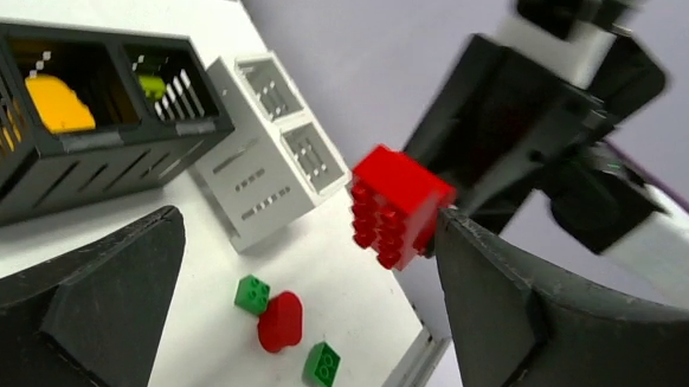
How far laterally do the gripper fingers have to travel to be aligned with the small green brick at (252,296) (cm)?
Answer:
left 7.4
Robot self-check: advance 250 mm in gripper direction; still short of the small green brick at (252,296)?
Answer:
No.
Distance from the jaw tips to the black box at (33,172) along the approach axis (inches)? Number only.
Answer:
4.2
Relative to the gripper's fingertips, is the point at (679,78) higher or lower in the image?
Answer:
Higher.
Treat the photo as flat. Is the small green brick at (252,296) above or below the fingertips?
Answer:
Below.
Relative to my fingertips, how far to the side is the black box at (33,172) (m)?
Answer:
left 0.187
